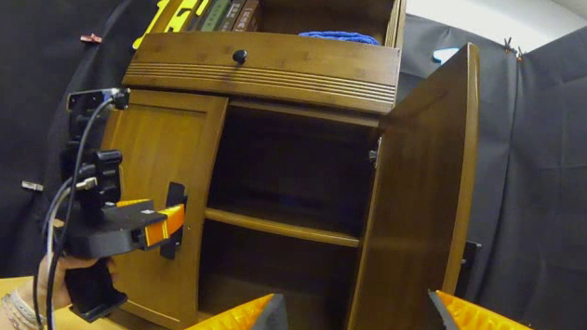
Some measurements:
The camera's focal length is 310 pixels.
Operator: how far pixel (x=369, y=249) from pixel (x=326, y=87)
a) 45.3 centimetres
b) 30.7 centimetres
Robot: b)
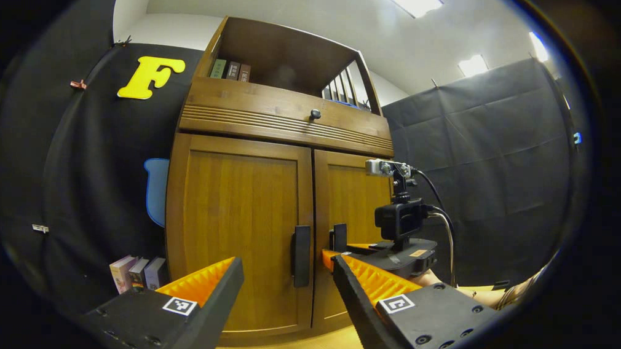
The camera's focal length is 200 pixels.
Operator: how far pixel (x=141, y=182) from pixel (x=204, y=166)
a) 12.6 centimetres
b) 20.2 centimetres
c) 52.4 centimetres
d) 32.6 centimetres
Robot: c)
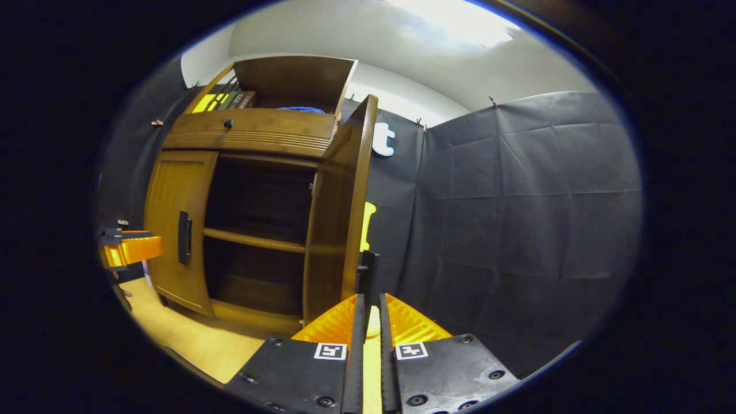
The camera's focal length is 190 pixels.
Operator: how far pixel (x=449, y=81) from pixel (x=426, y=336)
a) 577.7 centimetres
b) 75.9 centimetres
c) 149.4 centimetres
d) 293.7 centimetres
Robot: d)
